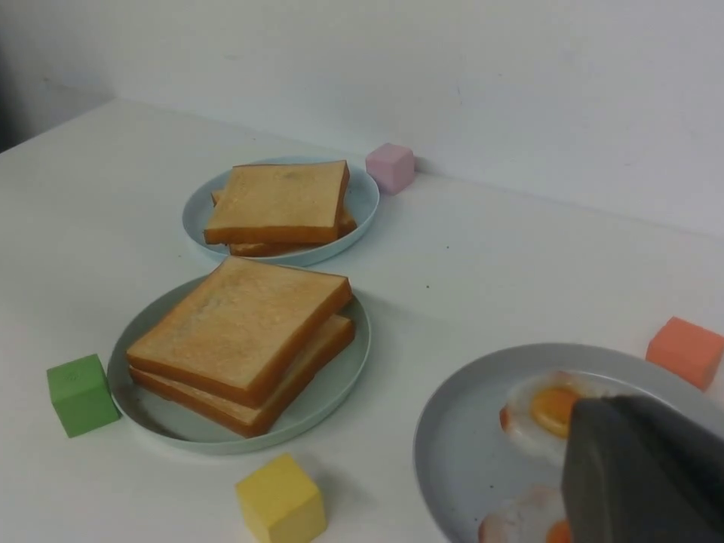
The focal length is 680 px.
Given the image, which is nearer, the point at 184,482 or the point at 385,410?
the point at 184,482

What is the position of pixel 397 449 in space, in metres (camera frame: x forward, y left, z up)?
(0.426, -0.022, -0.111)

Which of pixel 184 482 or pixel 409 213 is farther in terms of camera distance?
pixel 409 213

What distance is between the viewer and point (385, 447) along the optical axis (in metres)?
0.428

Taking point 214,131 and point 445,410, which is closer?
point 445,410

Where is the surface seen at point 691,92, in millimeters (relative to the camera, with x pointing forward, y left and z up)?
(524, -246, 134)

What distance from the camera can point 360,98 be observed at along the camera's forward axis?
70.3 centimetres

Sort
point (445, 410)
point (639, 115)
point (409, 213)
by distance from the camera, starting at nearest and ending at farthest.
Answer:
point (445, 410) < point (639, 115) < point (409, 213)

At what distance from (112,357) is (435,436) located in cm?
23.5

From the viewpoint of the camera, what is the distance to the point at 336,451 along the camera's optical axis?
0.429m

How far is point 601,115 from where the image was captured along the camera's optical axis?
0.572 metres

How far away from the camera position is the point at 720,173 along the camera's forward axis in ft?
1.789

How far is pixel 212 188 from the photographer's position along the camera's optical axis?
683 mm

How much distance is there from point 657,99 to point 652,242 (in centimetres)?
11.5

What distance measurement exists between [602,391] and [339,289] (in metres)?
0.182

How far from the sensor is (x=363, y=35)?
65.7 centimetres

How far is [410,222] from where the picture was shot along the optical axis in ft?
2.081

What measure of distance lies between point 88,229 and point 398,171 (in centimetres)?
31.0

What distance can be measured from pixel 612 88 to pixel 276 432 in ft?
1.236

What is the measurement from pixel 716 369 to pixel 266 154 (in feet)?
1.654

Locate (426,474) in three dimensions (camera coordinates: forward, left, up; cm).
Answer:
(39.6, -3.7, -11.8)

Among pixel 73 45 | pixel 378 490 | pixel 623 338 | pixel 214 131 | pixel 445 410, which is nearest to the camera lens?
pixel 378 490

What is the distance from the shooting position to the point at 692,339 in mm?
433
